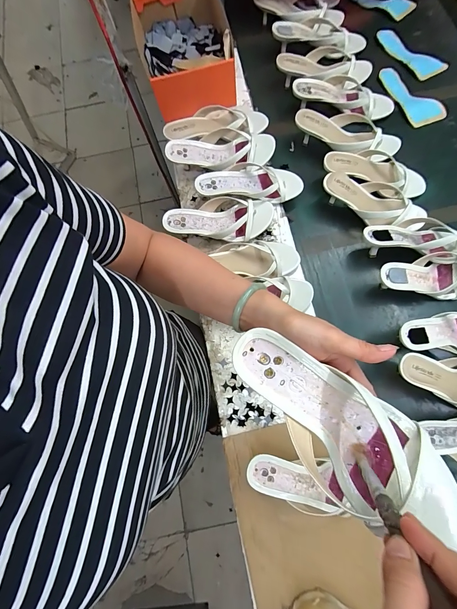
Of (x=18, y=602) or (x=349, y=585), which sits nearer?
(x=18, y=602)

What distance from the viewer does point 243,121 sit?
68.4 centimetres

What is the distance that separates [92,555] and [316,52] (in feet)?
3.575

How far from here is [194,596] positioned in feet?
3.561

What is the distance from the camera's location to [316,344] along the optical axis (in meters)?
0.252

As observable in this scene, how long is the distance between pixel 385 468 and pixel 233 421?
12.60 inches

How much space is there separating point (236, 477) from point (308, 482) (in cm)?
12.7

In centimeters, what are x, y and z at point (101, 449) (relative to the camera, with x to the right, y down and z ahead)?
(-9.3, 10.7, 20.9)

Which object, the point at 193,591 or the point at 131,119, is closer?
the point at 193,591

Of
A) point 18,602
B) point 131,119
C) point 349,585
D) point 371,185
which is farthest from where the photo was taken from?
point 131,119

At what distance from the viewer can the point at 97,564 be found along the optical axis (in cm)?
19.7

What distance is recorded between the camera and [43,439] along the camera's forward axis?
0.167 meters

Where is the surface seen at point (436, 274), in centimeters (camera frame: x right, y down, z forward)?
(45.5, -6.5, 61.1)

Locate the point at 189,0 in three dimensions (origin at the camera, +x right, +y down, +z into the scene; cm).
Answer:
(-9.9, -77.5, 74.1)

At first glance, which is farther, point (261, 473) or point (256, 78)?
point (256, 78)

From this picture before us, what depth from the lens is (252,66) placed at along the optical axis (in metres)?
0.795

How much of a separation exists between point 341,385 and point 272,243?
41.6cm

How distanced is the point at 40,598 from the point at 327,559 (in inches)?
18.44

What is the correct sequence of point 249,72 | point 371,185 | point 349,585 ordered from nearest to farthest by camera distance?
1. point 349,585
2. point 371,185
3. point 249,72

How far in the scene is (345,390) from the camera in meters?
0.256

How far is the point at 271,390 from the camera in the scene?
261 mm

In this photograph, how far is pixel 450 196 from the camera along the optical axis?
688mm

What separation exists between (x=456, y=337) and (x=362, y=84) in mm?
698
